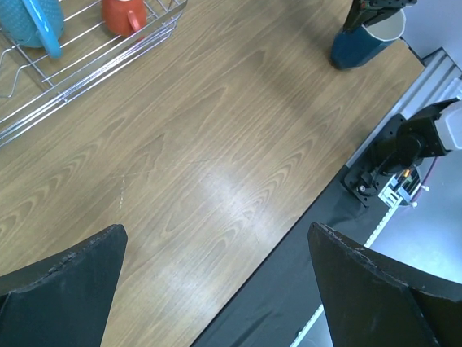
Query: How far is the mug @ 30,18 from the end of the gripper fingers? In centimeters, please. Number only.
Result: 40.8
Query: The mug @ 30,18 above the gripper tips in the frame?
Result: yes
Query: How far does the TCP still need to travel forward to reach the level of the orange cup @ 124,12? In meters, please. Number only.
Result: 0.389
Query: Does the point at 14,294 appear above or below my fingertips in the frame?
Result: below
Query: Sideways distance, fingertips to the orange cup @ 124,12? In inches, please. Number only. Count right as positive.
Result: -5.1
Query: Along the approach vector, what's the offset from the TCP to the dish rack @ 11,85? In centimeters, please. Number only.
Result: 31.8
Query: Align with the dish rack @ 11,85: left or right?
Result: left
